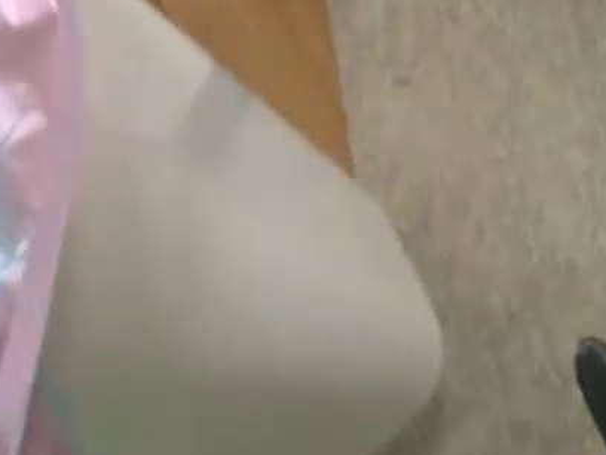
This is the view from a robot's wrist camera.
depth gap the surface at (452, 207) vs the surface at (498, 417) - 8 centimetres.
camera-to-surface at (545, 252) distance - 49 centimetres.
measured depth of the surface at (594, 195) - 49 centimetres.
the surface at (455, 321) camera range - 50 centimetres.
